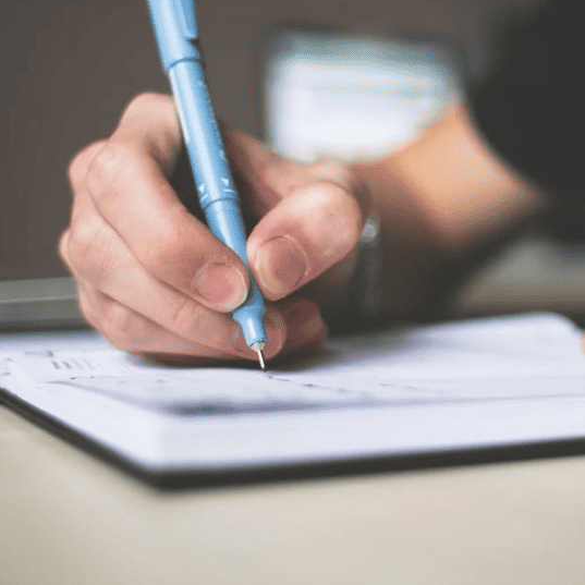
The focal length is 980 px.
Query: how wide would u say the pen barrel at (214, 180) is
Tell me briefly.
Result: Roughly 10 mm.
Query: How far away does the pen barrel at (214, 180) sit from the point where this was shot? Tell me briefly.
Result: Roughly 268 mm.
